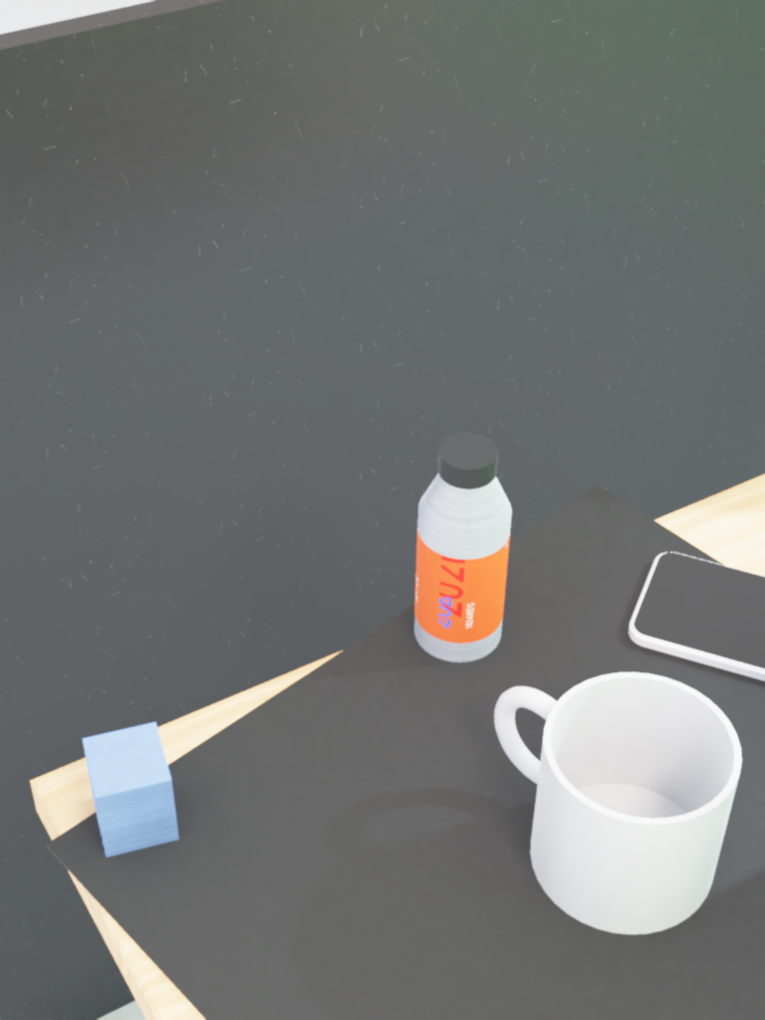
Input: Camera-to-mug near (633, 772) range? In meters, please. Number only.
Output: 0.77
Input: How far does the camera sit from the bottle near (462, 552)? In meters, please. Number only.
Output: 0.80
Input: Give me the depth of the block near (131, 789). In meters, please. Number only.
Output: 0.72
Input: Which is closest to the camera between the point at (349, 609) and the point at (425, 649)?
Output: point at (425, 649)
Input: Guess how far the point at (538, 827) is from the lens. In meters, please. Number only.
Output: 0.73
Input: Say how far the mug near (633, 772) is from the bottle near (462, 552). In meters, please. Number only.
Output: 0.14
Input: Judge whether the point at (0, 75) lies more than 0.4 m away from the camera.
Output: Yep.
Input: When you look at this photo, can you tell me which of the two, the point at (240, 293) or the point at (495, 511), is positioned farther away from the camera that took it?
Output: point at (240, 293)
